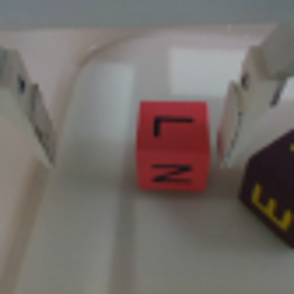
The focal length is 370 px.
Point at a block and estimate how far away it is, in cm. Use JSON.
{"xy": [173, 152], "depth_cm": 17.1}
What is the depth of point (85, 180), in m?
0.204
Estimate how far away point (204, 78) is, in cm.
25.4
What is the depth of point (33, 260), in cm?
17.6
